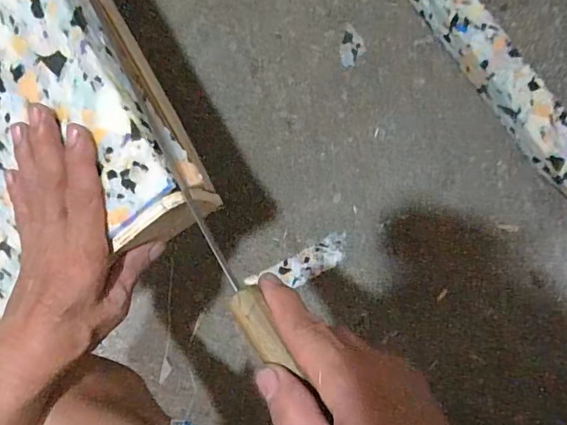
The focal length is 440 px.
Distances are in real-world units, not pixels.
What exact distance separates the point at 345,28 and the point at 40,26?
368mm

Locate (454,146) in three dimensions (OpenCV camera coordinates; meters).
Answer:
(0.205, -0.080, 0.537)

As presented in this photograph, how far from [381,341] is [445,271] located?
0.115 meters

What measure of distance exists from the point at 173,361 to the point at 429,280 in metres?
0.344

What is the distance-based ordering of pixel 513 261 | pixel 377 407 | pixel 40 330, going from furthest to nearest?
pixel 513 261, pixel 40 330, pixel 377 407

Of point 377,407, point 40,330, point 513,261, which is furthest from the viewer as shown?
point 513,261

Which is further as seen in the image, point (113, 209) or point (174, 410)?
point (174, 410)

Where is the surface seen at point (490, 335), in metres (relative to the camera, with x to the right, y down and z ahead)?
(0.248, 0.147, 0.538)

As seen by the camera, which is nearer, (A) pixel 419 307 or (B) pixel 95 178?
(B) pixel 95 178

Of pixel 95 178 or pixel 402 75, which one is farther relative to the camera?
pixel 402 75

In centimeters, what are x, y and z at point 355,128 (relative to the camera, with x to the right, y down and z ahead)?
(8.8, -10.4, 54.6)

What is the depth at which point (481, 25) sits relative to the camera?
1.639 feet

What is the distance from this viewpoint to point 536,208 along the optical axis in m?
0.527

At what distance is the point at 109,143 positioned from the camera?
0.272 metres

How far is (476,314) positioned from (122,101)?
470 millimetres

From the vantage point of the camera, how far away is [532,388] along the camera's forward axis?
53.6 cm

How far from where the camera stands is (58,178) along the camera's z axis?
27.8 centimetres

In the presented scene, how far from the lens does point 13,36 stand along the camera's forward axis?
29.0cm

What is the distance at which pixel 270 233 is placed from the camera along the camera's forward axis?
1.848 feet

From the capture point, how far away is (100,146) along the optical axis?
27.4 centimetres

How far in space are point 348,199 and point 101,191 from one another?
1.100 ft

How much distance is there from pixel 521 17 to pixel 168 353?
1.951ft

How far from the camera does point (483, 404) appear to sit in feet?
1.758
